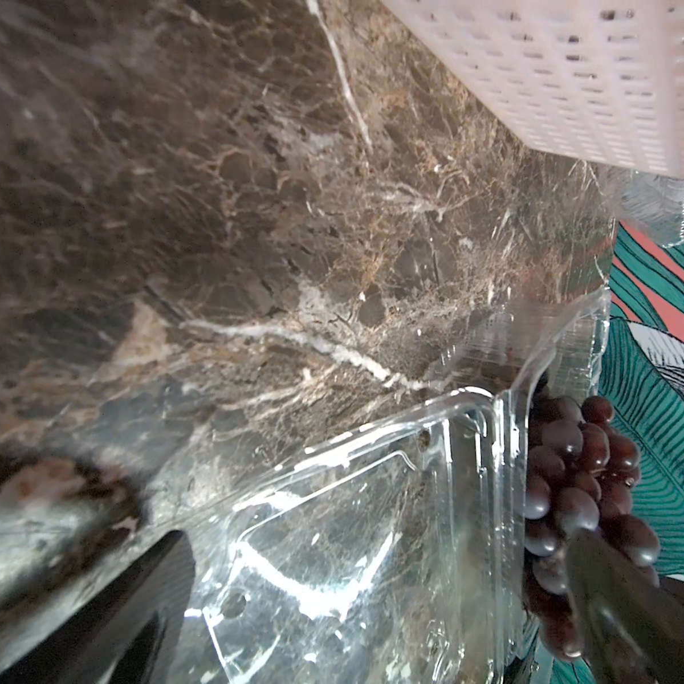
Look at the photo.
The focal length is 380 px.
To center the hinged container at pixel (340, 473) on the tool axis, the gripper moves 0.014 m to the left and 0.032 m down.
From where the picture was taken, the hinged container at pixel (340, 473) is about 0.158 m away.
